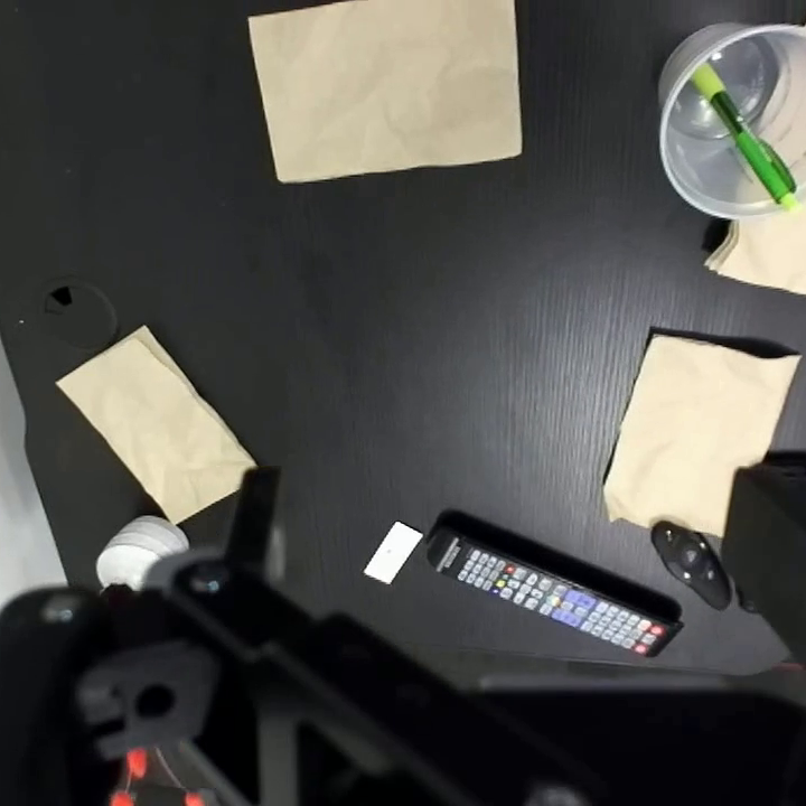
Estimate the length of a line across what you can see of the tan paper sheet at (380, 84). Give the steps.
True size ≈ 16.4 cm
Opposite edges: (262, 98), (516, 70)
Apparent size = √((516 − 262)² + (98 − 70)²) = 256 px
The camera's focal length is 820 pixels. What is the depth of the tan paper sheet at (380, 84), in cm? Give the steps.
Depth = focal length × true size / apparent size = 820 × 16.4 / 256 = 52.5 cm
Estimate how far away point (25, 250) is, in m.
0.64
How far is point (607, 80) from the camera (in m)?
0.50
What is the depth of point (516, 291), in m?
0.58
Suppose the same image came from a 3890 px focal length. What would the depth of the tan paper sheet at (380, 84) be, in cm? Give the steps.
Depth = focal length × true size / apparent size = 3890 × 16.4 / 256 = 249.2 cm
